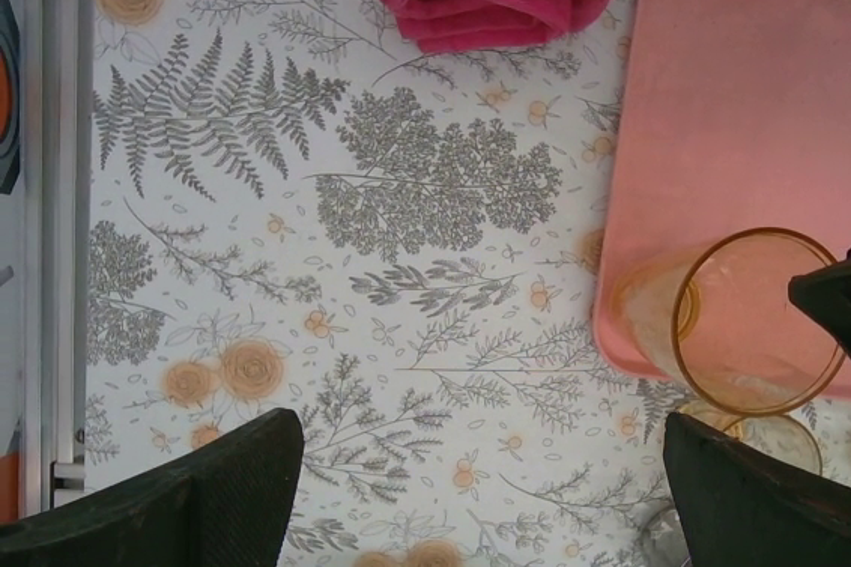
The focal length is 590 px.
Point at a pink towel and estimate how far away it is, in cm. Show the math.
Pixel: (445, 17)
Edges: (397, 19), (593, 19)
Size in pixels = 593 - 397 = 196 px
Physical size ≈ 11.8 cm
Distance = focal length × physical size / size in pixels = 590 × 11.8 / 196 = 35.5 cm
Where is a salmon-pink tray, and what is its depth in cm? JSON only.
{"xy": [797, 107], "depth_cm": 38.4}
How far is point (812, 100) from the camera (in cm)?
38.4
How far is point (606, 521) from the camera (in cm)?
41.2
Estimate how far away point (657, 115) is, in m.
0.378
